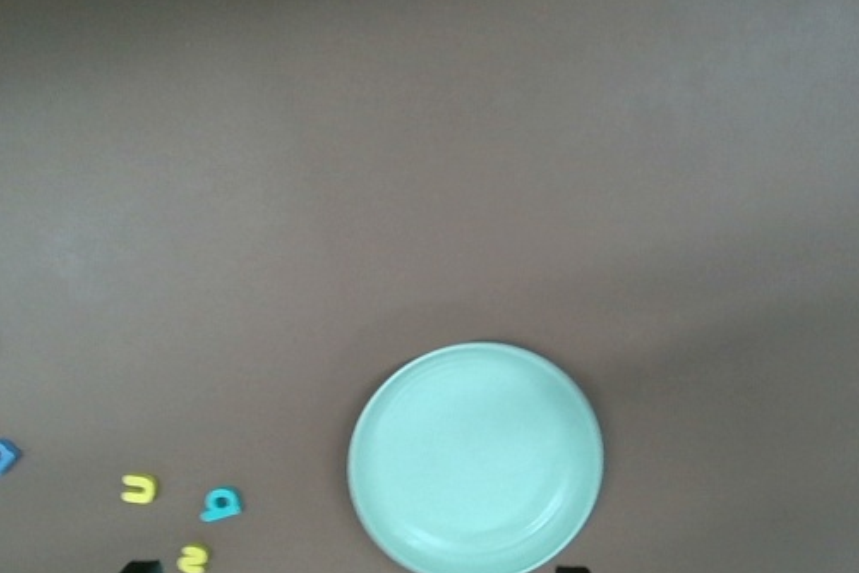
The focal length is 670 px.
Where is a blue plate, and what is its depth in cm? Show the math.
Position in the image: (475, 460)
Opposite edges: (348, 464), (602, 464)
Size in the image = 602 − 348 = 254 px
Physical size ≈ 19.9 cm
Depth = focal length × physical size / size in the image = 670 × 19.9 / 254 = 52.5 cm
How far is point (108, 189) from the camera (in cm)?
50.7
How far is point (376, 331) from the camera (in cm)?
52.5
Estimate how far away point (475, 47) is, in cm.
49.2
